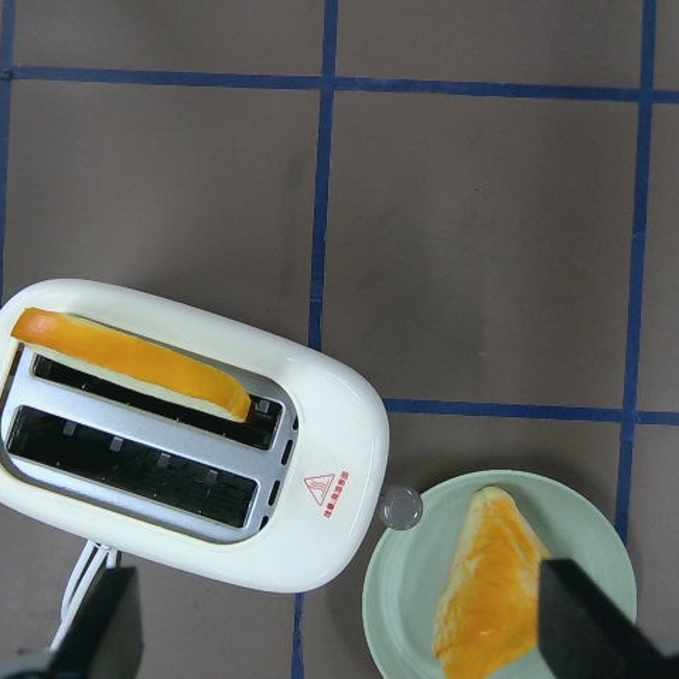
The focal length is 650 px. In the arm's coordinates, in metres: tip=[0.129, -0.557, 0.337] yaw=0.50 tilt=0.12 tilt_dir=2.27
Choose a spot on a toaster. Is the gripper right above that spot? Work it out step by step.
Toaster: at (262, 502)
Where the gripper would land: (319, 462)
Error right in the image ≈ -0.030 m
Error up in the image ≈ -0.021 m
Image right, in the arm's axes = (cos(yaw), sin(yaw)) = (cos(0.50), sin(0.50)) = (0.878, 0.479)
Image up, in the arm's axes = (-sin(yaw), cos(yaw)) = (-0.479, 0.878)
Move = error right × image right + error up × image up = -0.030 × (0.878, 0.479) + (-0.021) × (-0.479, 0.878) = (-0.016, -0.033) m
Target = tip + move = (0.129, -0.557) + (-0.016, -0.033) = (0.113, -0.590) m
Distance to move = √((-0.016)² + (-0.033)²) = 0.037 m
Lined up (within 0.02 m)? 0.037 ≥ 0.02, so no
